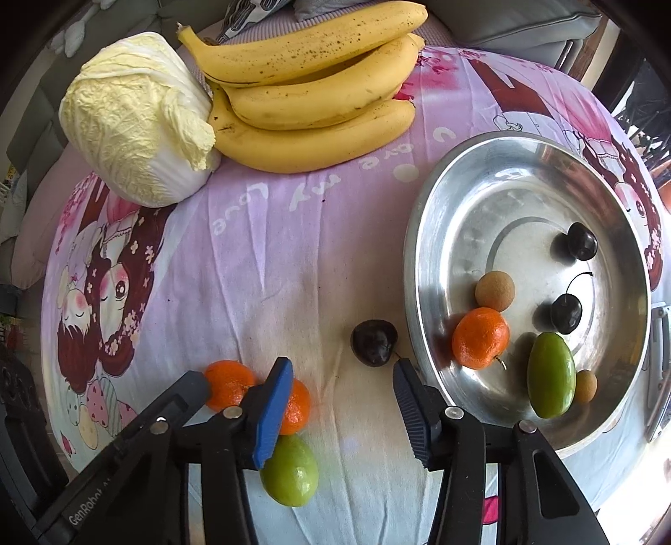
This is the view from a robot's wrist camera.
Measured from the camera, the farther of point 524,454 and point 340,247 is point 340,247.
Measured from the camera, the farther of point 315,328 and point 206,211 is point 206,211.
Checking point 166,253 against point 499,181, the one with less depth is point 499,181.
In this image, the depth of point 520,124 is roughly 16.5 cm.
The straight-line distance between point 499,181 and point 520,124 is 9.9 cm.
Between point 166,253 and point 340,247, the distance is 16.4 cm.
